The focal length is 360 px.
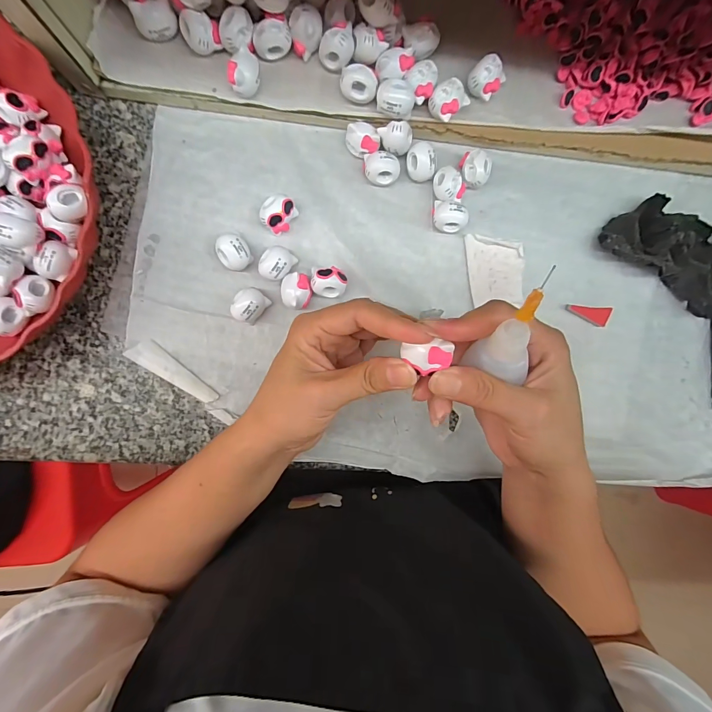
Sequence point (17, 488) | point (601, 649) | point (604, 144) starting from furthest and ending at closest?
point (17, 488) → point (604, 144) → point (601, 649)

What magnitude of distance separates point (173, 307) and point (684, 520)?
72.92 inches

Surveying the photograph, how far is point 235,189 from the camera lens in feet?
0.883

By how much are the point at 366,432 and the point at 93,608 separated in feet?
0.658

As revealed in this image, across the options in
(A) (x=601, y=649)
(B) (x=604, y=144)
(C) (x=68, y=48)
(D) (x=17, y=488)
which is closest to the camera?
(C) (x=68, y=48)

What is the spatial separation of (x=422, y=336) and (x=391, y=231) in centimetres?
14.0

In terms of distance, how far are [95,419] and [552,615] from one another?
32.5 centimetres

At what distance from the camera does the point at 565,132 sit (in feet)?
0.892

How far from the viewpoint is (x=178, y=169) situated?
0.265m

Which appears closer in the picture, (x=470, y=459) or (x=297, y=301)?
(x=297, y=301)

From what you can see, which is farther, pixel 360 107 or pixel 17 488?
pixel 17 488

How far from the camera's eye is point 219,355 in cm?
27.1

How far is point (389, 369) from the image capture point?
0.182 metres

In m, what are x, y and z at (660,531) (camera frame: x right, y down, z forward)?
(1.261, 0.726, 1.512)

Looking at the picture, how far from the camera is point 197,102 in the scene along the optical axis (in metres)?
0.261

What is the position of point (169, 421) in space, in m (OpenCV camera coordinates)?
(-0.139, 0.049, 0.272)

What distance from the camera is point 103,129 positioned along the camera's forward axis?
266 millimetres

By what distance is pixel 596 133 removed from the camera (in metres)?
0.272

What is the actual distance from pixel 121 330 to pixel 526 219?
0.318m

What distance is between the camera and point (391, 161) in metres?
0.261

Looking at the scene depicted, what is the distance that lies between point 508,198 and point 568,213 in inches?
1.92

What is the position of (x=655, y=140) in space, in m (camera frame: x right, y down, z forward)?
(0.224, -0.161, 0.272)

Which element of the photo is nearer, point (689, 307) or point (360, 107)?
point (360, 107)
